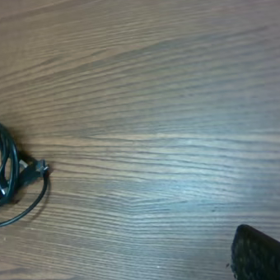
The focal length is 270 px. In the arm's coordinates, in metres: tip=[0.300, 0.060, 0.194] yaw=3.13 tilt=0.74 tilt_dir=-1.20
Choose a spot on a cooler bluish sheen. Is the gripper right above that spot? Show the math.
Cooler bluish sheen: at (173, 182)
Going straight down, the gripper lands at: (166, 217)
Gap right in the image ≈ 0.009 m
Gap up in the image ≈ 0.037 m
Image right, in the arm's axes = (cos(yaw), sin(yaw)) = (cos(3.13), sin(3.13)) = (-1.000, 0.012)
Image up, in the arm's axes = (-sin(yaw), cos(yaw)) = (-0.012, -1.000)
Move = gap right × image right + gap up × image up = 0.009 × (-1.000, 0.012) + 0.037 × (-0.012, -1.000) = (-0.009, -0.037) m
Target = tip + move = (0.300, 0.060) + (-0.009, -0.037) = (0.291, 0.023) m
Length of the move = √((-0.009)² + (-0.037)²) = 0.038 m
Lined up (within 0.02 m)? 0.038 ≥ 0.02, so no
